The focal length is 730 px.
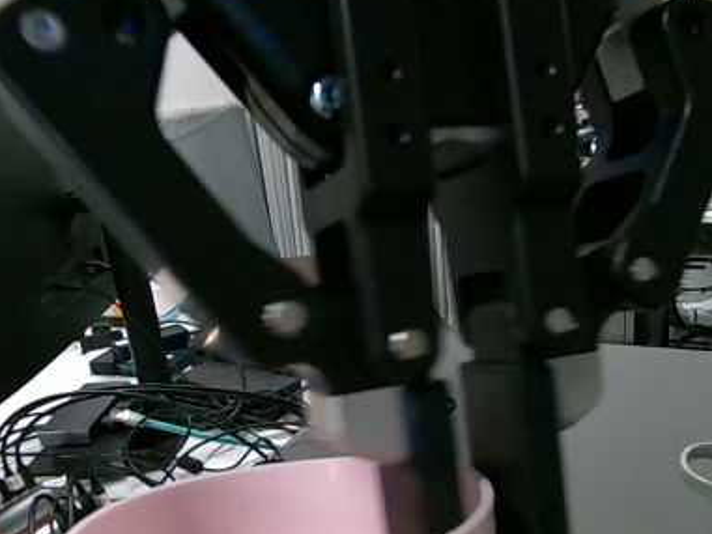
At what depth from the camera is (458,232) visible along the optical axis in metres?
0.143

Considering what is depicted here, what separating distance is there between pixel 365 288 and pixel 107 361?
43.74 inches

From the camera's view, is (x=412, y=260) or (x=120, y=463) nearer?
(x=412, y=260)

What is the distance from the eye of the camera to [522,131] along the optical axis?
0.126 m

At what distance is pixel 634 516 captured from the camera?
26.00 inches

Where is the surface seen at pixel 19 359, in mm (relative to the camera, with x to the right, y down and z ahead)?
(-351, 97, 750)

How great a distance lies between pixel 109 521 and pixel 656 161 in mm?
129

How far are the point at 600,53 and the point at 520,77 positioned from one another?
0.098 ft

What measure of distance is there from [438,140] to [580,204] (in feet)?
0.145

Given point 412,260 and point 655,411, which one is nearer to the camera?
point 412,260

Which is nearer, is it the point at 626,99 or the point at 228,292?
the point at 228,292

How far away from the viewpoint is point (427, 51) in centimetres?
13.0

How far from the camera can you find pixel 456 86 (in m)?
0.131

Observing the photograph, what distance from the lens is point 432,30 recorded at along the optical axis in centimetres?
13.0

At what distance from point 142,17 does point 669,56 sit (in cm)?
9.6

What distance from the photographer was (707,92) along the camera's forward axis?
0.463ft

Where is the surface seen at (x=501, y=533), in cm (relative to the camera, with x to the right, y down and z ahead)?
(2.8, 5.2, 13.7)

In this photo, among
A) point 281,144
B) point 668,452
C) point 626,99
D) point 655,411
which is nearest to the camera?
point 281,144

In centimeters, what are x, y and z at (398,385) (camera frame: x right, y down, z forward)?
(0.7, 2.0, 11.9)

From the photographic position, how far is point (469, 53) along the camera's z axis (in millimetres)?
133

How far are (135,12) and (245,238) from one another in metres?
0.036

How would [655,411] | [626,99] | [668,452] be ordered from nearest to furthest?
[626,99]
[668,452]
[655,411]

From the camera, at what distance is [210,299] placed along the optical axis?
110 mm
